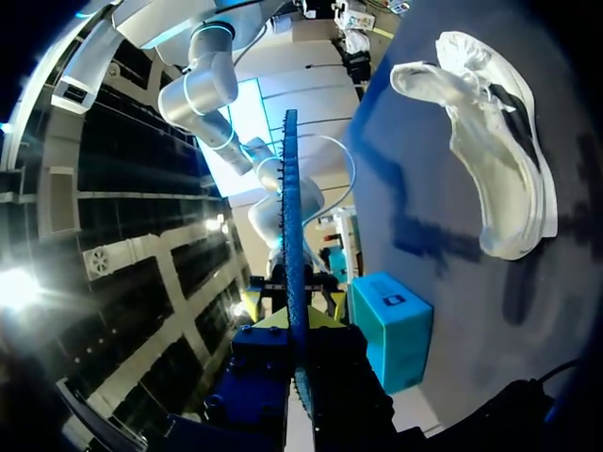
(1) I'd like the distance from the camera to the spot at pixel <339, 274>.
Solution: 195.0cm
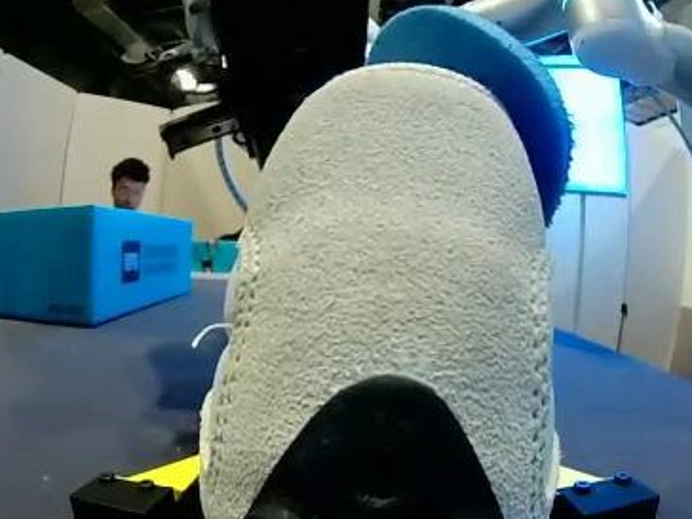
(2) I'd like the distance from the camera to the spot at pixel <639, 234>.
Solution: 221.8cm
